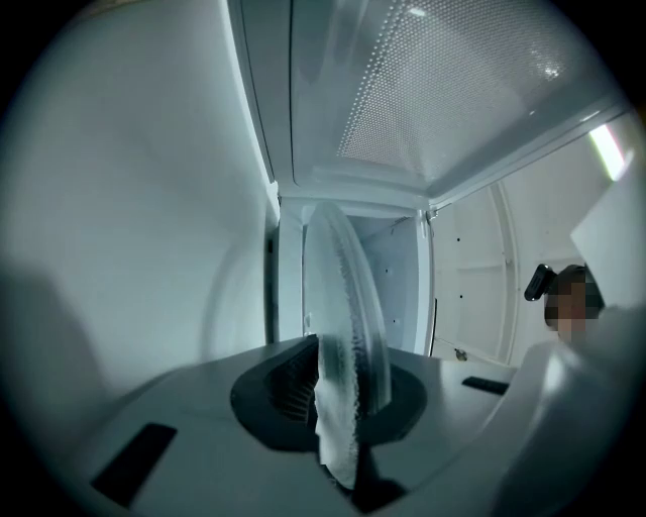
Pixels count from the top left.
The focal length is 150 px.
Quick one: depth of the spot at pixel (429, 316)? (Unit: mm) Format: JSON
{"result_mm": 203}
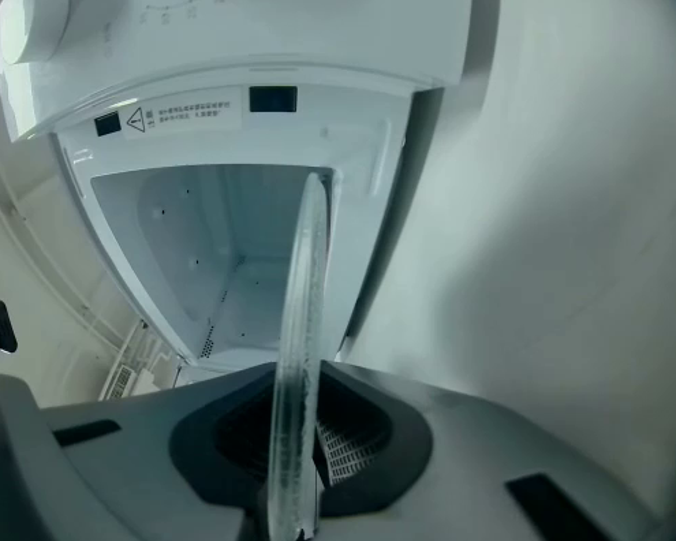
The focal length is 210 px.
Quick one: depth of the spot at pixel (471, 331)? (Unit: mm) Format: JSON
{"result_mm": 83}
